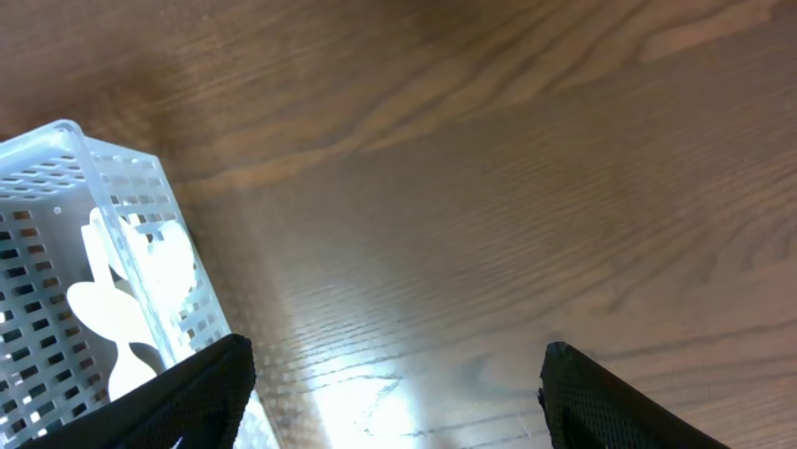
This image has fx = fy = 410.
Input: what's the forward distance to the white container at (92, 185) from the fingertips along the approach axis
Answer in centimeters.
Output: 14.2 cm
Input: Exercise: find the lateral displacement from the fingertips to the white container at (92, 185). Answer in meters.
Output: 0.172 m to the left
